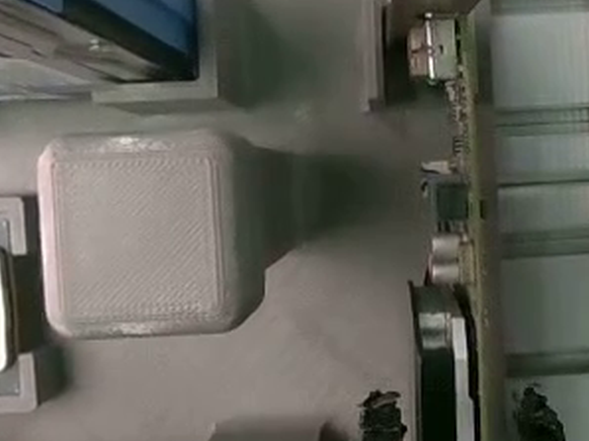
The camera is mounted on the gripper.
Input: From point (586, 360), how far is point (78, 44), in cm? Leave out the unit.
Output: 18.2
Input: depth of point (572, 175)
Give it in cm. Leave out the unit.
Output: 24.5
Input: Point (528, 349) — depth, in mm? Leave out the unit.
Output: 250
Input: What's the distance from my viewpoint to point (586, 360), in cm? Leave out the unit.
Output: 24.8
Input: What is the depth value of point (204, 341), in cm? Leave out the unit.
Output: 25.8
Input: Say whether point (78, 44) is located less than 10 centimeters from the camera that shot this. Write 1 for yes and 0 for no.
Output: 0
